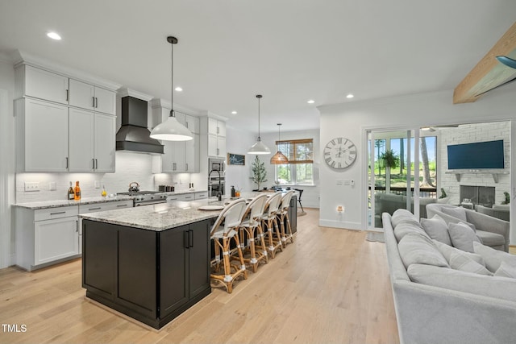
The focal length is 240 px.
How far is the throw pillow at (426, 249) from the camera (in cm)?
163.6
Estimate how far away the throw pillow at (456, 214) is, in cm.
338.9
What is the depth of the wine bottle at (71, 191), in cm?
380.3
